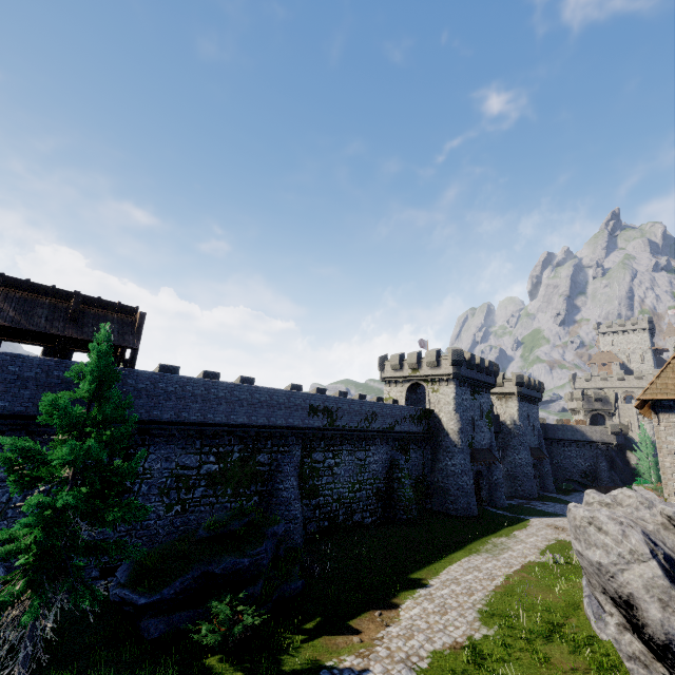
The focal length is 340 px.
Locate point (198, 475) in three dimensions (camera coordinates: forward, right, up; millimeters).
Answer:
(19859, -8161, -8099)

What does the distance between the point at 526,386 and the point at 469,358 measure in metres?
19.9

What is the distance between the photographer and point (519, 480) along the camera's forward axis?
47469 millimetres

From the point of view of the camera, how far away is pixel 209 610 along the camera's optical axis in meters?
12.7

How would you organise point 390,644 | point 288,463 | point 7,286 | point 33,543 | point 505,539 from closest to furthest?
point 33,543, point 390,644, point 7,286, point 288,463, point 505,539

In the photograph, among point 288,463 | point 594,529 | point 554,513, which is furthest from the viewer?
point 554,513

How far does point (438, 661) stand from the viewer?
12.4 m

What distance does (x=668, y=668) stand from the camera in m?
9.67

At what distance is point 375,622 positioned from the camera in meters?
14.6

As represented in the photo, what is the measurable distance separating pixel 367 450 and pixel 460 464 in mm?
11166

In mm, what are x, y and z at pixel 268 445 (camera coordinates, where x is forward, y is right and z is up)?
(23359, -4781, -7482)

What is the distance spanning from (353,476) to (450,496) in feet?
40.0

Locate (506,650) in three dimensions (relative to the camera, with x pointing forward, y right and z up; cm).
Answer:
(1293, 649, -1198)

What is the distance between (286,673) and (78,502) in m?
8.76

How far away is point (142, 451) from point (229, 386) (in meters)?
10.3

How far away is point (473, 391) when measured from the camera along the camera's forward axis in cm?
4000

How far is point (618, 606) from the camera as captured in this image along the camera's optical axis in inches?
419

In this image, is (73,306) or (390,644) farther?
(73,306)

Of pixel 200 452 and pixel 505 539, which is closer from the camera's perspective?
pixel 200 452

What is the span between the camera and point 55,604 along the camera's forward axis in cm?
931

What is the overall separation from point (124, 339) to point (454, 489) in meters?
32.1

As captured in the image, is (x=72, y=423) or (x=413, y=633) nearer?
(x=72, y=423)

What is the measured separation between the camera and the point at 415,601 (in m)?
16.3
